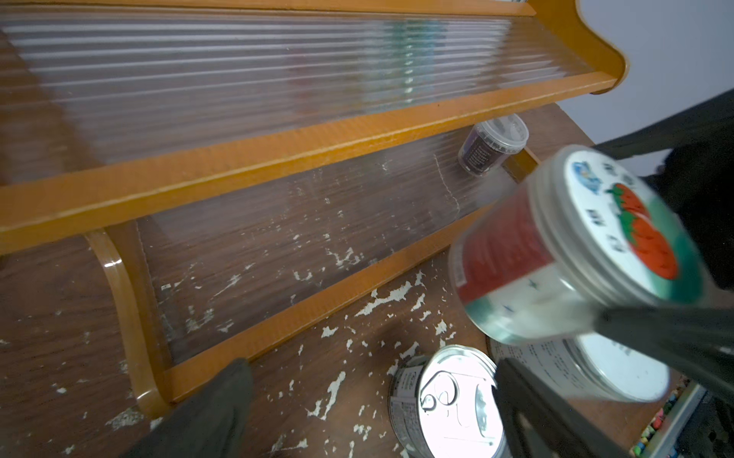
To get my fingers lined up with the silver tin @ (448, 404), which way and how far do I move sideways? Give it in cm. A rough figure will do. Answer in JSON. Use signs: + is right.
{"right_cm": 5}
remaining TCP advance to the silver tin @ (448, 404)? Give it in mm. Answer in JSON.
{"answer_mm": 42}
